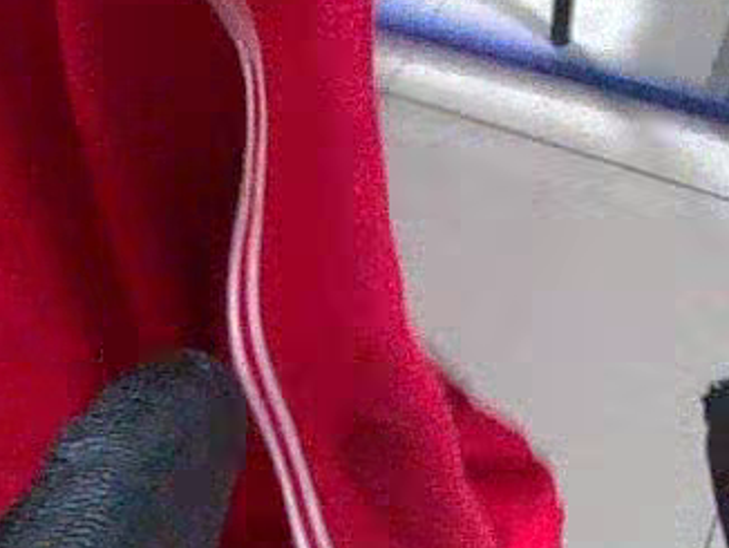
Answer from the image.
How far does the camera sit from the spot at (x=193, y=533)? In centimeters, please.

Around 7.9cm.

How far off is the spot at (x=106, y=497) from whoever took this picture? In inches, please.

Around 2.7in.

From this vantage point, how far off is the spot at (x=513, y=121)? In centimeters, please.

Around 112.2cm.

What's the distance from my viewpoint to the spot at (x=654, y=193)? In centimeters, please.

Around 105.5cm.

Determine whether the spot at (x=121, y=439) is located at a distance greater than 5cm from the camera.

Yes.

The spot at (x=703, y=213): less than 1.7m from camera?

Yes.

